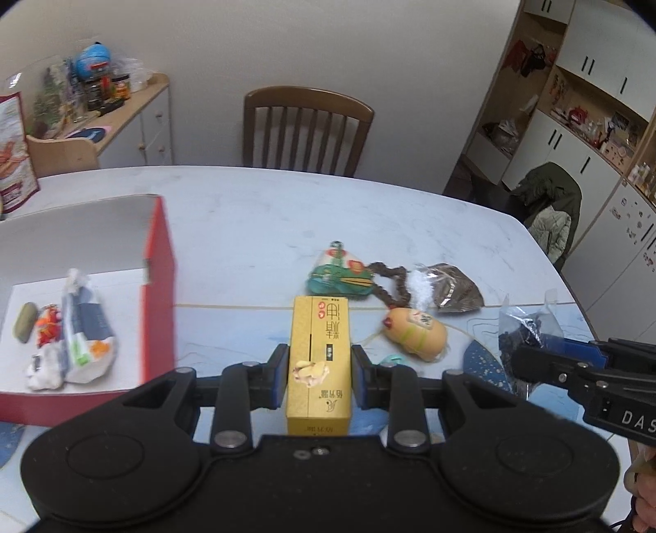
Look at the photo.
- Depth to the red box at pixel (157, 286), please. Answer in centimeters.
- 24.1 centimeters
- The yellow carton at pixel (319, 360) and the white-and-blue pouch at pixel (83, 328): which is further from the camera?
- the white-and-blue pouch
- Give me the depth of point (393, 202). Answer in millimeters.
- 544 millimeters
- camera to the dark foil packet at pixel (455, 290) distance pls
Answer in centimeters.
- 37.0 centimeters
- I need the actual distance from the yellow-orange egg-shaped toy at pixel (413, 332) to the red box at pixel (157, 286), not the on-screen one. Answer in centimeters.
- 25.9 centimeters
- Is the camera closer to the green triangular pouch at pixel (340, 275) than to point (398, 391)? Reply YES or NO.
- NO
